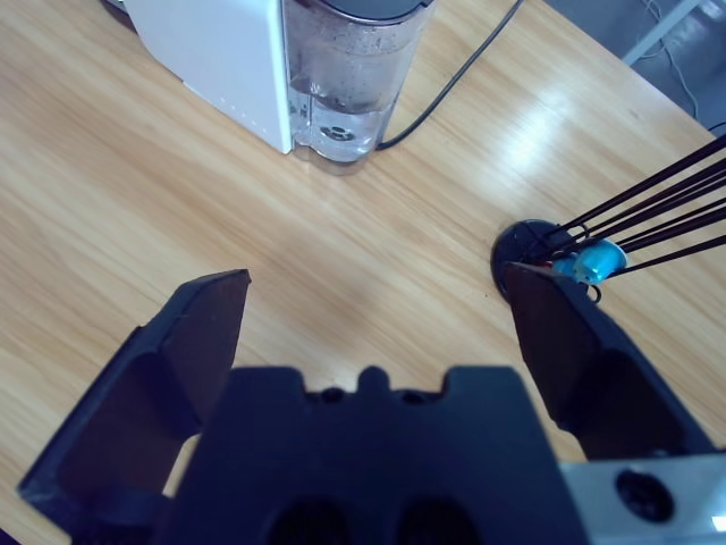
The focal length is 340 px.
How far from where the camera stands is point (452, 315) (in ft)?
1.095

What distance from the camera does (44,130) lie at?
298 millimetres

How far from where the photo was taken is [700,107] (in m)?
1.614

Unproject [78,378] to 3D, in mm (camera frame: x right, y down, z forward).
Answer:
(-232, 71, 263)

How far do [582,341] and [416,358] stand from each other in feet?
0.806

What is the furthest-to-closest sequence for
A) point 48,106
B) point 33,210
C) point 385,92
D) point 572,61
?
point 572,61 → point 48,106 → point 33,210 → point 385,92

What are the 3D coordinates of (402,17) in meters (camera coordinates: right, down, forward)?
(0.017, -0.152, 0.188)

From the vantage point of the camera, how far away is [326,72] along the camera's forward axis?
224mm

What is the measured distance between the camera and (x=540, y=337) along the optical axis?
9.7 cm

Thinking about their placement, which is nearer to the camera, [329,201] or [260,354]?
[260,354]

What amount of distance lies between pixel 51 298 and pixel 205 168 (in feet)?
0.551

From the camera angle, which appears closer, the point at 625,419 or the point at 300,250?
the point at 625,419

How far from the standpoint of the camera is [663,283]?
0.387 meters

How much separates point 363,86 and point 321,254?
0.480 feet

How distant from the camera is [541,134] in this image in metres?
0.403

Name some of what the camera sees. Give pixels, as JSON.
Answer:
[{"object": "black cable", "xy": [454, 81]}]

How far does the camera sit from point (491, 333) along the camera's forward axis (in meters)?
0.338

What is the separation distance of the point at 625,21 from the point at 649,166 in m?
1.972
